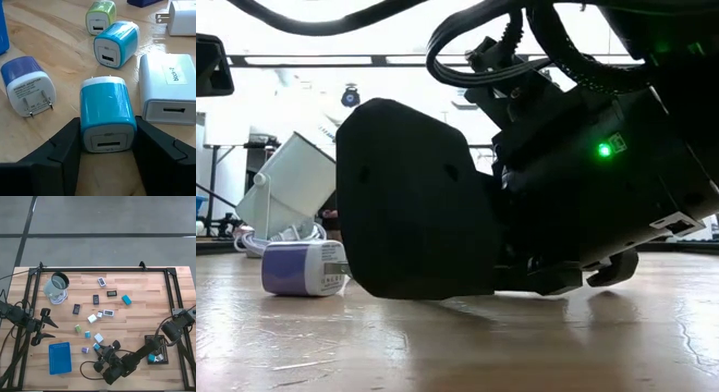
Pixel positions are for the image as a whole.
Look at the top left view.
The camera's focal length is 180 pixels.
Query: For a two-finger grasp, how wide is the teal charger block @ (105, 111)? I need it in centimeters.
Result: Around 2.7 cm across.
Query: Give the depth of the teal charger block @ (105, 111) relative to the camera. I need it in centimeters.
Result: The teal charger block @ (105, 111) sits about 8.9 cm away.
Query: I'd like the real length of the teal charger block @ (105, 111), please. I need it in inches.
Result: Estimated 1.7 in.
